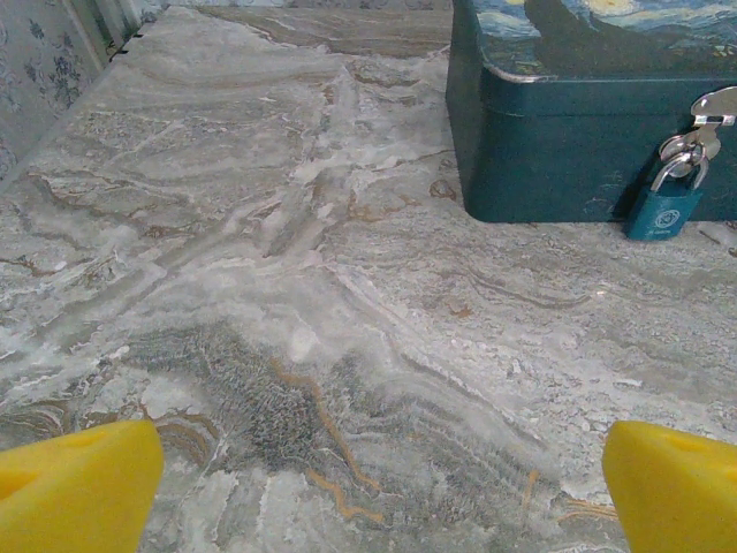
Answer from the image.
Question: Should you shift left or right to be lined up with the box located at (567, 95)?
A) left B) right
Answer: B) right

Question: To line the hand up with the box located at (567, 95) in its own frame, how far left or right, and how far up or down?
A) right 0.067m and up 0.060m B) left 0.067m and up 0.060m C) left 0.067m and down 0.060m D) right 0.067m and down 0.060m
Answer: A) right 0.067m and up 0.060m

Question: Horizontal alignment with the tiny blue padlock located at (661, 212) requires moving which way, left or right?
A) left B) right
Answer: B) right

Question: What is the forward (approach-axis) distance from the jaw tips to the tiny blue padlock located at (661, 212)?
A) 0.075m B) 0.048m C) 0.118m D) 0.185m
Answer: C) 0.118m

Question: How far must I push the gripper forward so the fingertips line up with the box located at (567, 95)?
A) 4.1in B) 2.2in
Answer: A) 4.1in

